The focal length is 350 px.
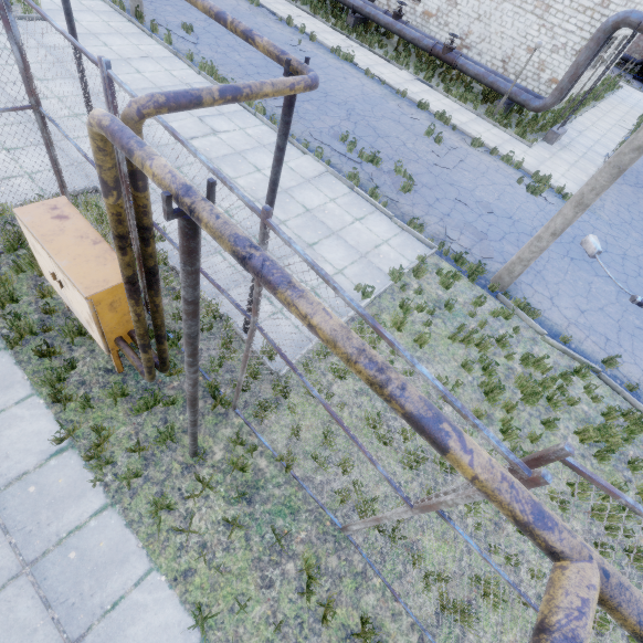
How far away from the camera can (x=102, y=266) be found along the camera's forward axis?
4267mm

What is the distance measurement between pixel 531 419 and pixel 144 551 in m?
7.23

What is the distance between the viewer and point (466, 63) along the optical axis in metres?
19.0

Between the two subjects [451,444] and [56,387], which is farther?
[56,387]

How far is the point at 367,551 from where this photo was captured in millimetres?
4954

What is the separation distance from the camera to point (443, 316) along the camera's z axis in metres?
8.50

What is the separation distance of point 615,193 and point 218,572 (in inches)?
838

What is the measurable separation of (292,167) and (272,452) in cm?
834

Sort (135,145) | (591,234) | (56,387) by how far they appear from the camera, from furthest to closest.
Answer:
1. (591,234)
2. (56,387)
3. (135,145)

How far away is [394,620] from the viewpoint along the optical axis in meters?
4.80

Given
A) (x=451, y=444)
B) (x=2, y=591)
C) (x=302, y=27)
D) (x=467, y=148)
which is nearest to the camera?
(x=451, y=444)

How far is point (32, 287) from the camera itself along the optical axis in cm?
605

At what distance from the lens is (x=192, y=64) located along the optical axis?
12.5 m

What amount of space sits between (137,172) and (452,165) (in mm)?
13775

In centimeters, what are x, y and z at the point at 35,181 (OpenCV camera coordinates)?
(-621, -305, 746)

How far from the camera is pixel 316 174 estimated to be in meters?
10.6

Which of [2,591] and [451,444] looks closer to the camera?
[451,444]

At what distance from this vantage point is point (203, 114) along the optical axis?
35.9 ft

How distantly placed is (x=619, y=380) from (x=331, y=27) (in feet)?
75.7

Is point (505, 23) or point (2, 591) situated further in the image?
point (505, 23)

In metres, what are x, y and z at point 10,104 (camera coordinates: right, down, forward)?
(-7.96, -5.57, 8.72)

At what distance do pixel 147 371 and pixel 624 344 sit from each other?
11.8 m

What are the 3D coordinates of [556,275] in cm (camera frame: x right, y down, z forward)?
(717, -143, 1095)
